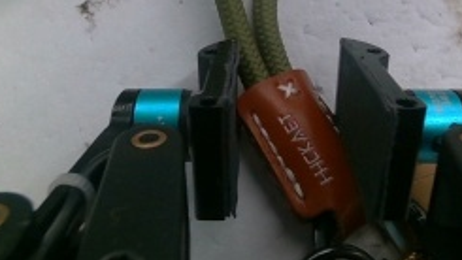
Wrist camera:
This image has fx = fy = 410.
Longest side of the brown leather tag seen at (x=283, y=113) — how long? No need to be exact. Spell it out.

thirty-seven millimetres

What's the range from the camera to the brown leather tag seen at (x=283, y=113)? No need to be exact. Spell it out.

ninety-one millimetres

